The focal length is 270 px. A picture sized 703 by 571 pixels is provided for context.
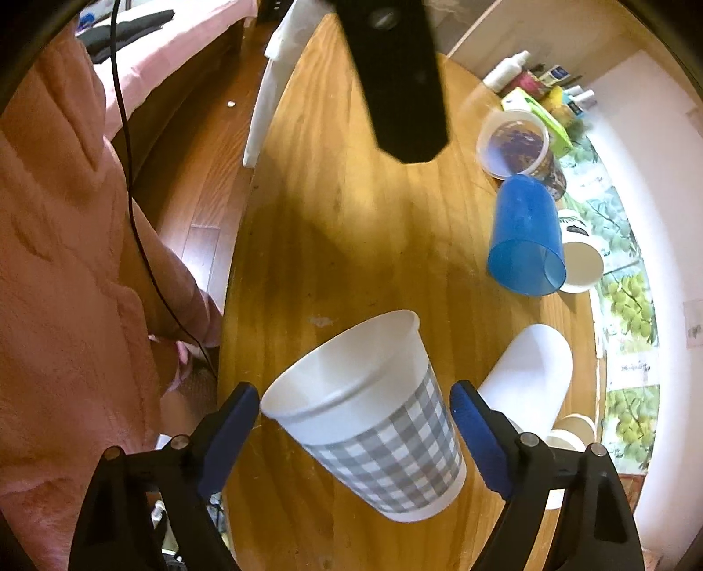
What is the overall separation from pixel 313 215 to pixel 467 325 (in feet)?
0.42

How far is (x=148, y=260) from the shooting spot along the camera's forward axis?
0.24 metres

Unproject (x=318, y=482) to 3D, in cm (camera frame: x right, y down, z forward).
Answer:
(-2.0, 9.3, 12.5)

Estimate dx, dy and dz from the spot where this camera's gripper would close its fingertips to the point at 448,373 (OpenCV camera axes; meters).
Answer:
(0.060, 0.006, 0.039)

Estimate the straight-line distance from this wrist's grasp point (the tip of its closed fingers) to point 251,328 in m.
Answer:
0.06

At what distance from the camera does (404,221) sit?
181mm

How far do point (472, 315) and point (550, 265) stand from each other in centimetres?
7.4

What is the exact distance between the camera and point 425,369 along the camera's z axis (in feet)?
0.29

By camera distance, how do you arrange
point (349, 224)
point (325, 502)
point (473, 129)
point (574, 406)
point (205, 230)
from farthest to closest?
point (205, 230) > point (473, 129) > point (574, 406) > point (349, 224) > point (325, 502)

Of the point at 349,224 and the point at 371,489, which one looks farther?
the point at 349,224

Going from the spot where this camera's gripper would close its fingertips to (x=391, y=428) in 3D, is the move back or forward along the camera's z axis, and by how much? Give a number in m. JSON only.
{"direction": "back", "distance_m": 0.052}

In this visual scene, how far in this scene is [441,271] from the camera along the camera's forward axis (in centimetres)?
18.3

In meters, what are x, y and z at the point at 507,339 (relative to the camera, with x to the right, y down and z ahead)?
(0.124, 0.024, 0.197)

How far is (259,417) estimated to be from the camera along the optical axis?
12.3cm

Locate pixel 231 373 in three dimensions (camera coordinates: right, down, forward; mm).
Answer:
(-62, 32, 123)

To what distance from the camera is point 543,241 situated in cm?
15.3

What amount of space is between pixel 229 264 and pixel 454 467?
2.954ft

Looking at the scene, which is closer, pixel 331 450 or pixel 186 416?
pixel 331 450

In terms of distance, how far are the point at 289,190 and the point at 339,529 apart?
0.21 meters

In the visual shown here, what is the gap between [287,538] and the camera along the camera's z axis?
110 mm

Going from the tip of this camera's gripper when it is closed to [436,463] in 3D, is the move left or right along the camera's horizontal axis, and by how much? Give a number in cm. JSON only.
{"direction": "right", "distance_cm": 3.0}

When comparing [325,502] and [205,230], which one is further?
[205,230]

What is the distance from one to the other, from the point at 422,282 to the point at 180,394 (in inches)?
31.49

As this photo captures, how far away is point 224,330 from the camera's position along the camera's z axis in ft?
0.41

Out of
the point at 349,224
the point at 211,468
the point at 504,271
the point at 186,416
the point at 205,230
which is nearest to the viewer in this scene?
the point at 211,468

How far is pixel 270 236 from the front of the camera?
14.5 cm

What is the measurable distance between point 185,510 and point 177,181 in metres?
1.17
